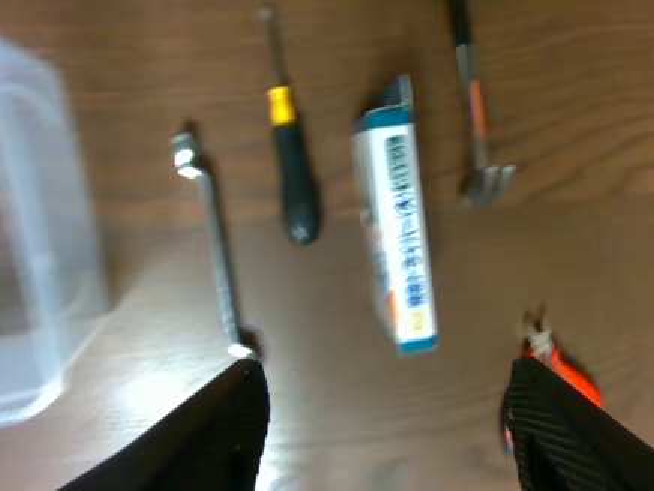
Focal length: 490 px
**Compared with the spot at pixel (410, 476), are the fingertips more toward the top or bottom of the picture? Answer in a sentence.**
The fingertips are closer to the top edge than the spot at pixel (410, 476).

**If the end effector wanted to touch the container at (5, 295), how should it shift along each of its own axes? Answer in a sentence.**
The gripper should go 233 mm to the left, 96 mm down and 178 mm forward.

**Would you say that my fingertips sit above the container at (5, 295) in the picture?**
No.

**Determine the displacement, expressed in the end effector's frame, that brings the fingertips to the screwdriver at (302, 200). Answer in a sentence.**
The gripper should go 50 mm to the left, 45 mm down and 210 mm forward.

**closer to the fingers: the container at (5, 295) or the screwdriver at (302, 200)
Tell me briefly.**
The screwdriver — that one's closer.

